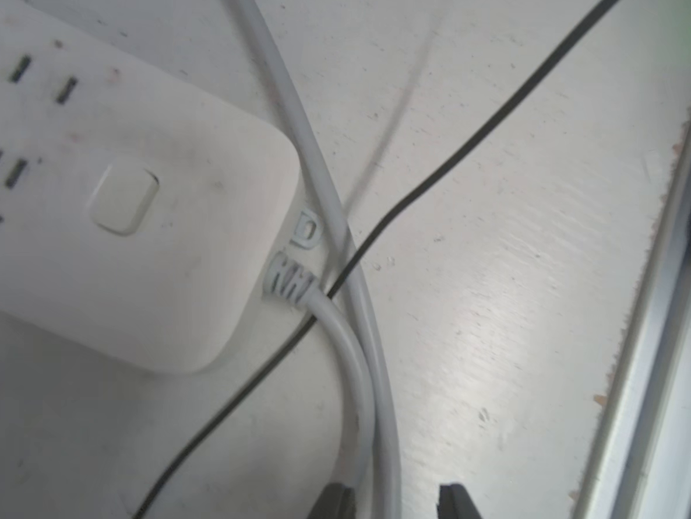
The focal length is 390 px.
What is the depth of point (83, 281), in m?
0.102
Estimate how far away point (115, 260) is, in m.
0.103
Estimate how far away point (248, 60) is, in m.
0.144
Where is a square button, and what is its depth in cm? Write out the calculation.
Position in the image: (124, 200)
Edge pixels: (106, 230), (139, 165)
Size in pixels = √((139 − 106)² + (230 − 165)²) = 73 px
Real size ≈ 1.9 cm
Depth = focal length × real size ÷ size in pixels = 390 × 1.9 ÷ 73 = 10.2 cm
